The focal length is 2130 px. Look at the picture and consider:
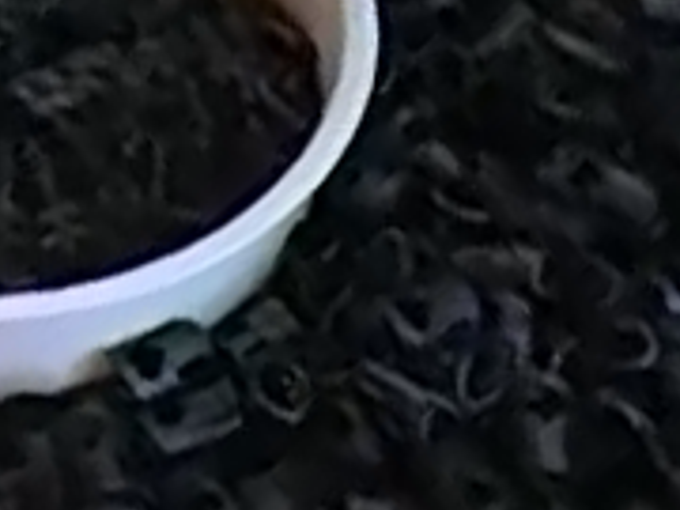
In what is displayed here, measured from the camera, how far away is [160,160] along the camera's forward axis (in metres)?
0.45

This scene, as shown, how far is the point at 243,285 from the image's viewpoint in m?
0.43

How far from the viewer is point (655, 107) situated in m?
0.45

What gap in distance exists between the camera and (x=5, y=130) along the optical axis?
44.8cm

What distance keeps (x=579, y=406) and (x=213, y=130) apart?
104 mm

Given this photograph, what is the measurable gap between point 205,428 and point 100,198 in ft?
0.21

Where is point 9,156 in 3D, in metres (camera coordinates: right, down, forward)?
(-0.070, -0.021, 0.445)

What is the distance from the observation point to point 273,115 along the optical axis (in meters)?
0.47

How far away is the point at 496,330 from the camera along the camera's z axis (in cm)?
41.8

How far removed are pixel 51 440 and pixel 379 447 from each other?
0.211ft

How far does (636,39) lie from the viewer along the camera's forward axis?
455 mm

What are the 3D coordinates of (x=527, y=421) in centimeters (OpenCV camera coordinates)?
(3.5, 3.1, 40.5)

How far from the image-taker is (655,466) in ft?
1.31

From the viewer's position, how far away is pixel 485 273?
1.350 feet

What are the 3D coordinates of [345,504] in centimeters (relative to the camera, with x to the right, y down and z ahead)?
(0.1, 4.5, 38.9)
